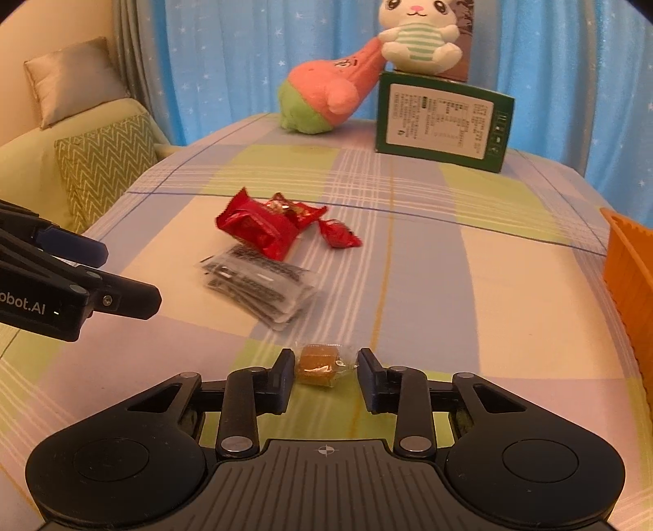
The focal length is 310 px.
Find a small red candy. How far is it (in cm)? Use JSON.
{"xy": [334, 231], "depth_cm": 24.7}
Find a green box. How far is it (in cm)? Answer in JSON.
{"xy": [434, 119], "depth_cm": 38.0}
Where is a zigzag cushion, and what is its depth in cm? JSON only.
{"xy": [101, 163], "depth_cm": 80.3}
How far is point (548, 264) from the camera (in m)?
0.25
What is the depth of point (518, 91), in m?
0.55
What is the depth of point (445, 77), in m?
0.44
